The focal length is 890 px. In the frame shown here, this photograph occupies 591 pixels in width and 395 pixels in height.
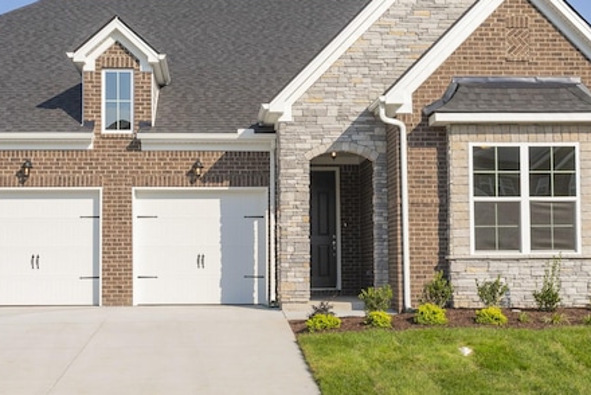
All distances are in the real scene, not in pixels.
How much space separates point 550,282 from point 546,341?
2.47 meters

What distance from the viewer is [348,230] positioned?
1874 centimetres

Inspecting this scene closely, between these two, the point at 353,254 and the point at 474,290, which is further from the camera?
the point at 353,254

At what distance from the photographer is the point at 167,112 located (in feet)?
56.9

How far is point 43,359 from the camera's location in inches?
459

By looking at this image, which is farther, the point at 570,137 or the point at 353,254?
the point at 353,254

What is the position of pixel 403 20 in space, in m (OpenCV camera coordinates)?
(2.01, -3.28, 16.57)

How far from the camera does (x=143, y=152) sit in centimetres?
1681

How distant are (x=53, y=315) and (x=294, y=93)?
18.7 ft

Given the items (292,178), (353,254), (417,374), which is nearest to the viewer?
(417,374)

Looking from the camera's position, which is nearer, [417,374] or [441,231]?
[417,374]

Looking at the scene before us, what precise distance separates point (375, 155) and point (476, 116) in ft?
7.33

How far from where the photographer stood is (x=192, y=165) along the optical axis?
16.8 m

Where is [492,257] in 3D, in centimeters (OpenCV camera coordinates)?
(317, 96, 1442)

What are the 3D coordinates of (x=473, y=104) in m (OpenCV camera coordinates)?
(2.87, -1.51, 14.42)

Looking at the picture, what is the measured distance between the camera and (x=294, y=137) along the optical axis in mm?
15806

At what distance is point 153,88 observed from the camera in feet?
56.2

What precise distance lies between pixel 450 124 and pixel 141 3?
10012 millimetres

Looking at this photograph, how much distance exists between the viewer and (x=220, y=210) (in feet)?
55.8

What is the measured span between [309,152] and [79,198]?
4.55 meters

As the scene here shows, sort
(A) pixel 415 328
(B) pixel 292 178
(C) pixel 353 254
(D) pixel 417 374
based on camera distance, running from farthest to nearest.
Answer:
1. (C) pixel 353 254
2. (B) pixel 292 178
3. (A) pixel 415 328
4. (D) pixel 417 374

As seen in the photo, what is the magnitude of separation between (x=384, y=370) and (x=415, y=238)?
429 cm

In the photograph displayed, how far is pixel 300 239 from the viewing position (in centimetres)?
1581
